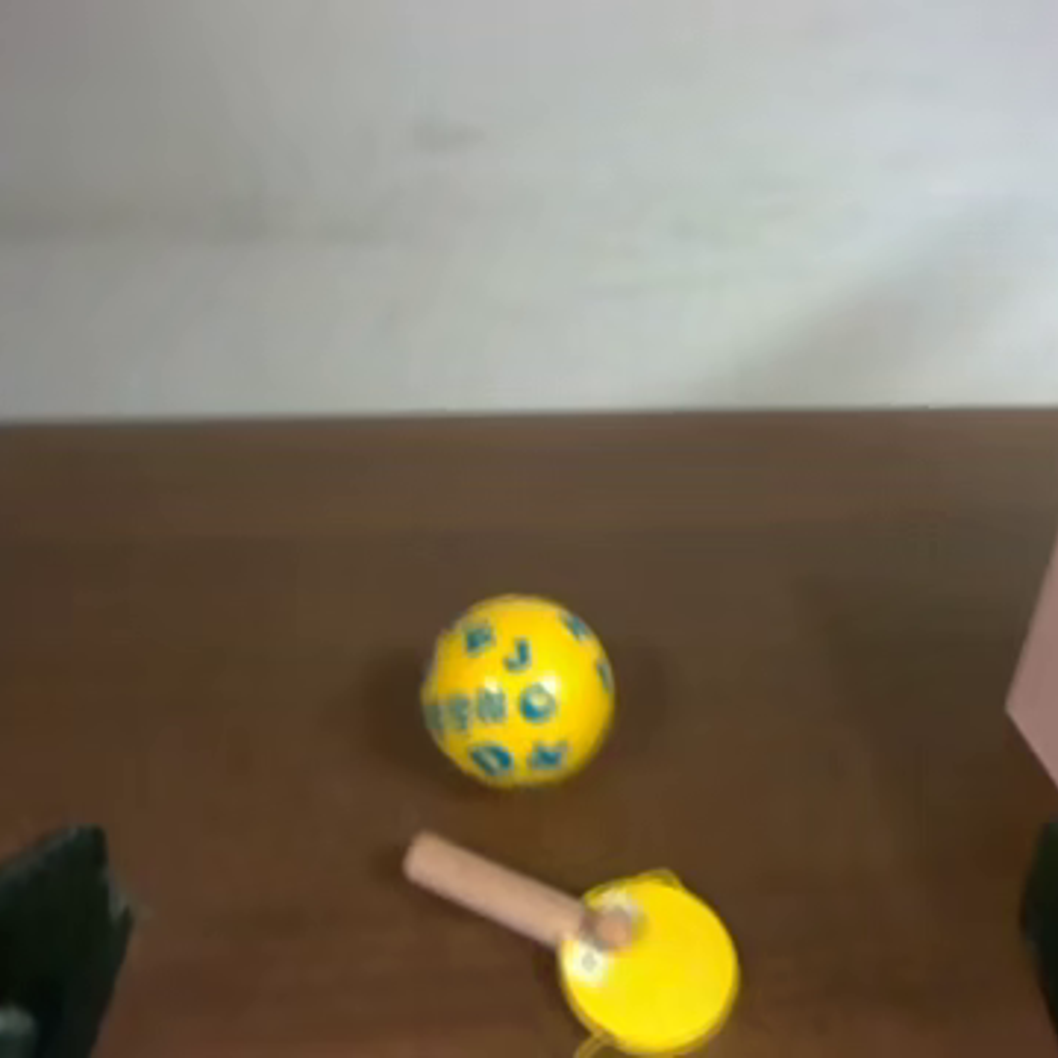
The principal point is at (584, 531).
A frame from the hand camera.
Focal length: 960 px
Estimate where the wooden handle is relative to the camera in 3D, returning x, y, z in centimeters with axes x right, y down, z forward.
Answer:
(-4.1, 10.2, 28.8)
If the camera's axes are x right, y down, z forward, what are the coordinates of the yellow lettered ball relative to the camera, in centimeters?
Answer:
(-2.1, 5.0, 30.3)
